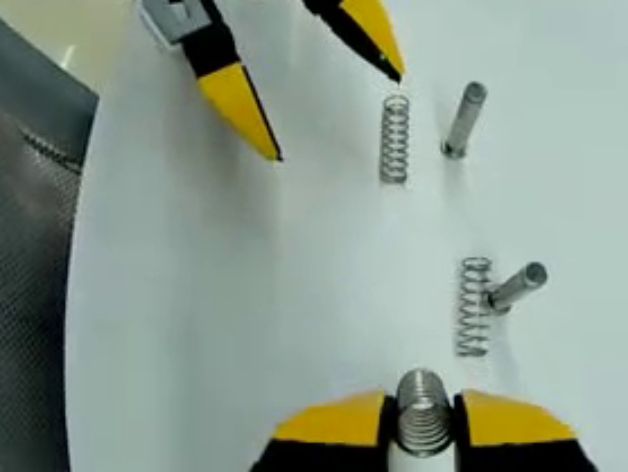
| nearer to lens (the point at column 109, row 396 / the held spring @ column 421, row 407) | the held spring @ column 421, row 407 |
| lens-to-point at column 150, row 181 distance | 277 mm |
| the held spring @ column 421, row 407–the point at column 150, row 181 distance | 217 mm |
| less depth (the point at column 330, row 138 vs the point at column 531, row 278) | the point at column 531, row 278 |
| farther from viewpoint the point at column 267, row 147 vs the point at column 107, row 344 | the point at column 107, row 344 |
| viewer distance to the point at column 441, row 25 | 301 mm |
